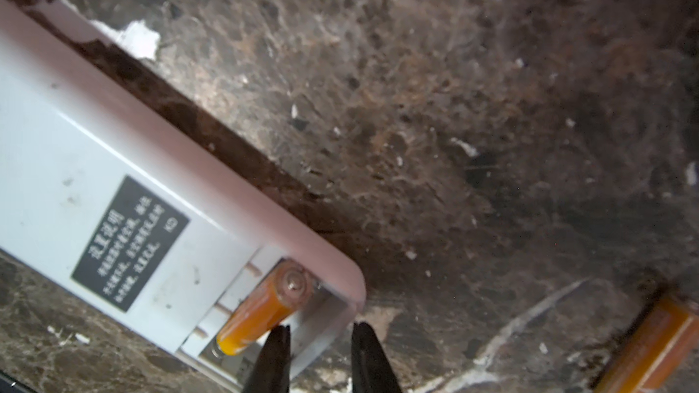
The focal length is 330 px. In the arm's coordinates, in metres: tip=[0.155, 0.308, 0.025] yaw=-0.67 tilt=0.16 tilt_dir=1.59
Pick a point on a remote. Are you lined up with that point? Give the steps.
Remote: pixel (18, 133)
Spot straight below the gripper: (314, 343)
Gap right in the picture: about -0.066 m
Gap up in the picture: about 0.059 m
Picture right, in the arm's axes = (cos(yaw), sin(yaw)) = (cos(-0.67), sin(-0.67)) = (0.784, -0.621)
Picture up, in the arm's axes = (-sin(yaw), cos(yaw)) = (0.621, 0.784)
Move = gap right * picture right + gap up * picture up = -0.066 * (0.784, -0.621) + 0.059 * (0.621, 0.784) = (-0.015, 0.087) m
Target = tip + move = (0.155, 0.308) + (-0.015, 0.087) = (0.140, 0.395) m
Distance to move = sqrt((-0.015)^2 + 0.087^2) = 0.088 m
Lined up (within 0.02 m)? 0.088 >= 0.02, so no
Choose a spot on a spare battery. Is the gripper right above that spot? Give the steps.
Spare battery: pixel (652, 352)
Spot straight below the gripper: (314, 343)
Gap right in the picture: about 0.098 m
Gap up in the picture: about -0.003 m
Picture right, in the arm's axes = (cos(yaw), sin(yaw)) = (cos(-0.67), sin(-0.67)) = (0.784, -0.621)
Picture up, in the arm's axes = (-sin(yaw), cos(yaw)) = (0.621, 0.784)
Move = gap right * picture right + gap up * picture up = 0.098 * (0.784, -0.621) + (-0.003) * (0.621, 0.784) = (0.075, -0.063) m
Target = tip + move = (0.155, 0.308) + (0.075, -0.063) = (0.230, 0.245) m
Distance to move = sqrt(0.075^2 + (-0.063)^2) = 0.098 m
Lined up (within 0.02 m)? 0.098 >= 0.02, so no
